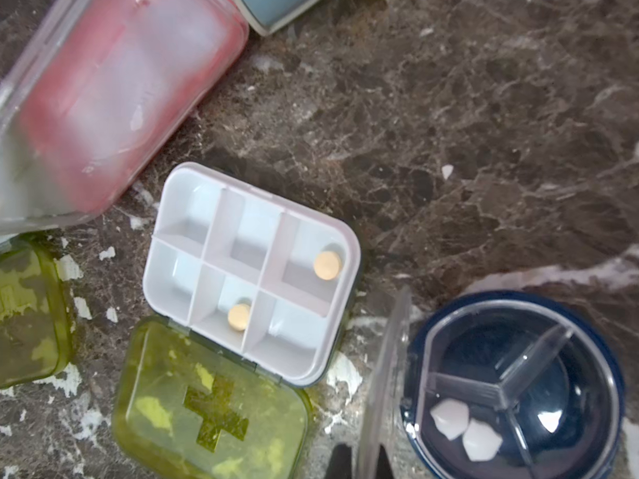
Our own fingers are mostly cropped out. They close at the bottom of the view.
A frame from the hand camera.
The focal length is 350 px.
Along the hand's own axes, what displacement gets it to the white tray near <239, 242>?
left: 5.0 centimeters, up: 2.9 centimeters, forward: 7.4 centimeters
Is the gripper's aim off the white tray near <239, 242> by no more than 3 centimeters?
no
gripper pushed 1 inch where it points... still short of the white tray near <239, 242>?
yes
